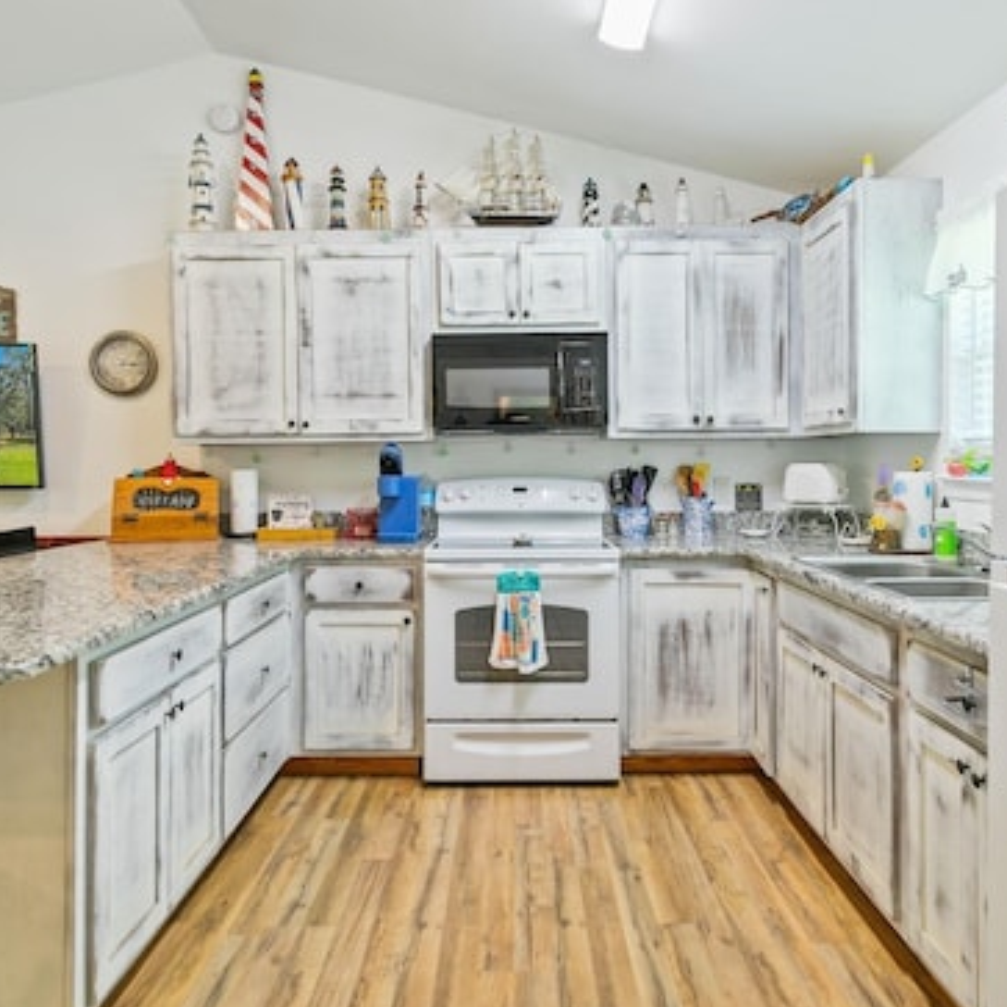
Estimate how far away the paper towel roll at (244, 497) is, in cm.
341.2
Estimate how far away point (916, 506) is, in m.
2.717
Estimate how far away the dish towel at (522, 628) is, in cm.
281.6
